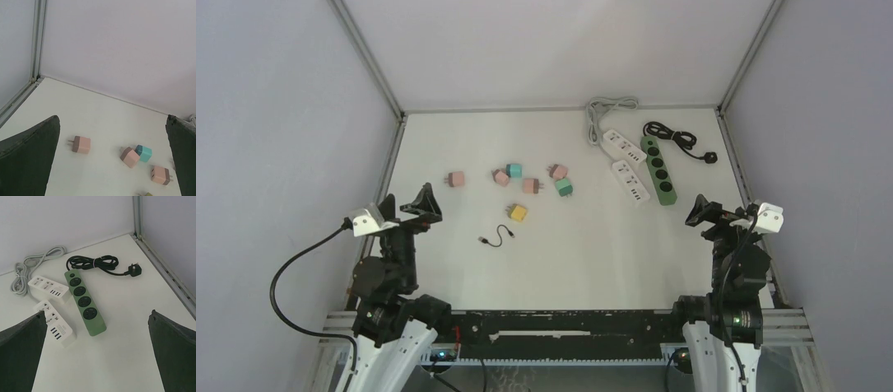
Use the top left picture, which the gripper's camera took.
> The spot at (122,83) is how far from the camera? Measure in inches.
29.6in
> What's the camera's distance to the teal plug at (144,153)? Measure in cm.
51.3cm
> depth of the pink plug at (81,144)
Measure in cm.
49.6cm
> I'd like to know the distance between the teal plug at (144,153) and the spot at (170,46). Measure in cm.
39.4cm
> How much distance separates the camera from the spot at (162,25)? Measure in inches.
23.8in
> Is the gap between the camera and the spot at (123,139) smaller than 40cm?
nope
